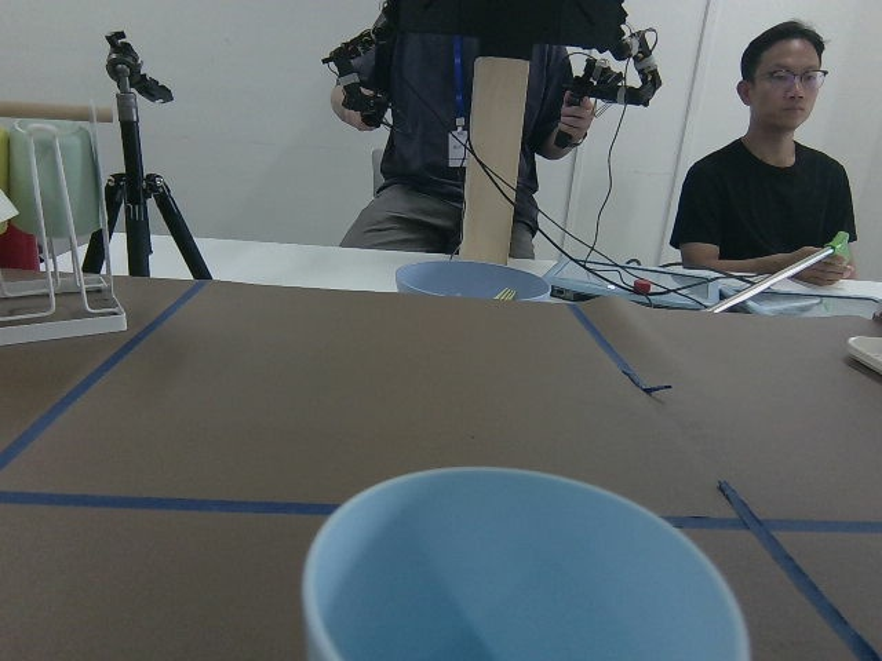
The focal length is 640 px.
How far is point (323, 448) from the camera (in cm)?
38.0
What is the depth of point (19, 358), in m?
0.464
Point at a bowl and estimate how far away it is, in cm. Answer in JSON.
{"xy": [448, 276], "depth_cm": 87.6}
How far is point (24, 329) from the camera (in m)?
0.492
